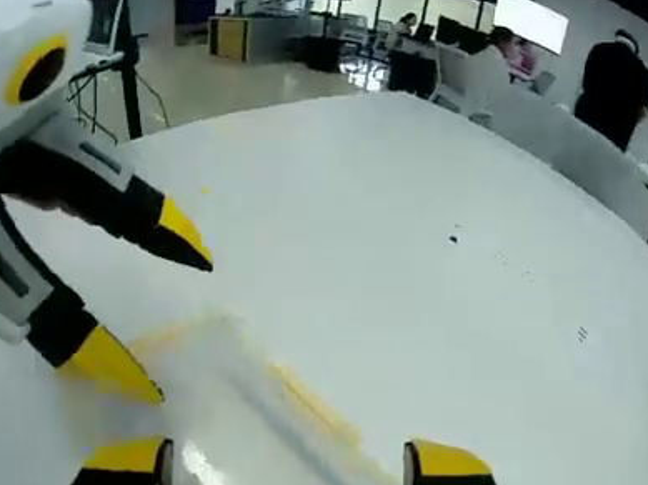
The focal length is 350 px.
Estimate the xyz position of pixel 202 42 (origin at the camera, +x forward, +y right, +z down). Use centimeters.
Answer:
(518.1, -198.9, -356.3)

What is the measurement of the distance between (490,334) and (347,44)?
16.946 feet

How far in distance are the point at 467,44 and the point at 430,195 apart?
445.8cm

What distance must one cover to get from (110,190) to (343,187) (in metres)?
0.366

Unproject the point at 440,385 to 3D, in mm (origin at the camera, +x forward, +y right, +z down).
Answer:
(266, 100, 116)

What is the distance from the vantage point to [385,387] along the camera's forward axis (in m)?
0.259

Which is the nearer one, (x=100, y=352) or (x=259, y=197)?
(x=100, y=352)

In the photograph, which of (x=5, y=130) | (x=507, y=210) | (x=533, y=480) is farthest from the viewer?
(x=507, y=210)

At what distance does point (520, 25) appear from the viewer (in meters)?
2.052

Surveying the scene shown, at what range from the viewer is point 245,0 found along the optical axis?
14.936ft

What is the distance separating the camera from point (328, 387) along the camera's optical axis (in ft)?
0.828

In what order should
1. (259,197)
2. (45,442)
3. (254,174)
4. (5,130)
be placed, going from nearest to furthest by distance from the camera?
(5,130) → (45,442) → (259,197) → (254,174)

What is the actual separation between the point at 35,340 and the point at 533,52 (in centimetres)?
351.6

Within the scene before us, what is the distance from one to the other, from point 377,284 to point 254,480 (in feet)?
0.718

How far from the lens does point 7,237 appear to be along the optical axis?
0.296ft

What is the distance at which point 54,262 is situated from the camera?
300 millimetres

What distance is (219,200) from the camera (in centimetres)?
42.1

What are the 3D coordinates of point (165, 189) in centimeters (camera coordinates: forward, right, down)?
(42.9, -20.7, -7.4)

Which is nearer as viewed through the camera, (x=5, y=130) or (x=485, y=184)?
(x=5, y=130)

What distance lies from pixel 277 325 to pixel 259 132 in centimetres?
42.2

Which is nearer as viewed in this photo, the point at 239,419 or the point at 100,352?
the point at 100,352

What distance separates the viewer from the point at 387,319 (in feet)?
1.030

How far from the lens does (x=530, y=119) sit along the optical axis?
31.78 inches
